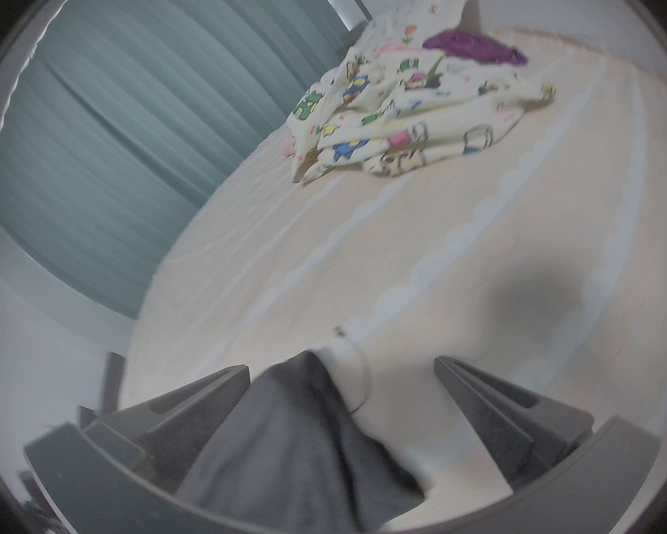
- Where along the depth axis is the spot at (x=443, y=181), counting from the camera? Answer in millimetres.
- Somewhere near 129 mm.
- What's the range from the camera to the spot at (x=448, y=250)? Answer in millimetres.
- Roughly 105 mm.
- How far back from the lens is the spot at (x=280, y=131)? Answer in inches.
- Depth: 29.2 in.
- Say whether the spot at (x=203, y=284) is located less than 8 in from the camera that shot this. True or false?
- false
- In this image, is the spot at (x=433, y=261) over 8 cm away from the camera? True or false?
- true
